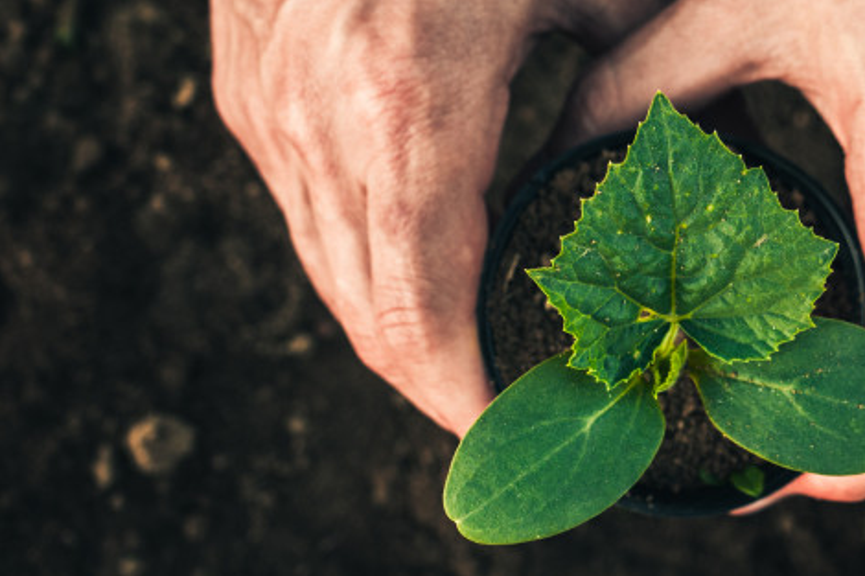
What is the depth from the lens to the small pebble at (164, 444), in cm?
73.5
